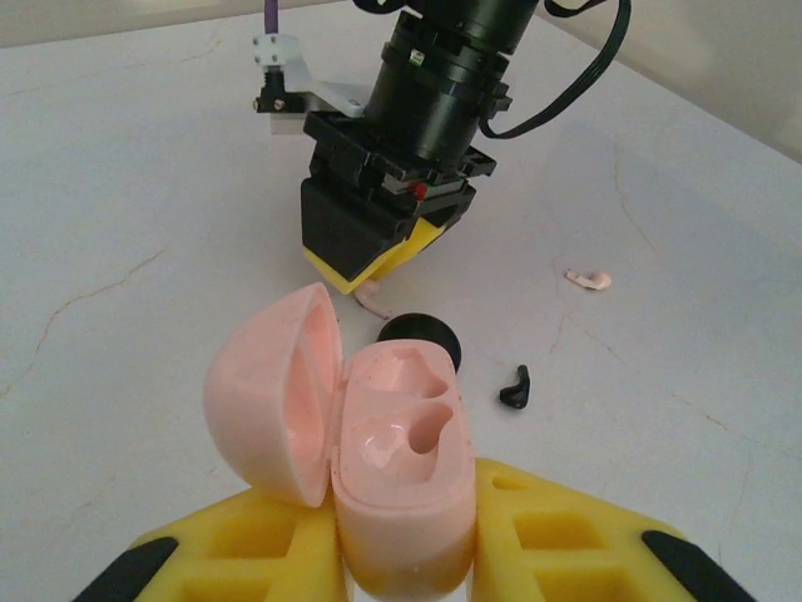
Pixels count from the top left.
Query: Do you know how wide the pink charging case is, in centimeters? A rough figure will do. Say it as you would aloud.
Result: four centimetres
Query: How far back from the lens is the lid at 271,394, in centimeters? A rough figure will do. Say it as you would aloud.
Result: six centimetres
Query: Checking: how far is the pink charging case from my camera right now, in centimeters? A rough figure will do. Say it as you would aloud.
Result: eight centimetres
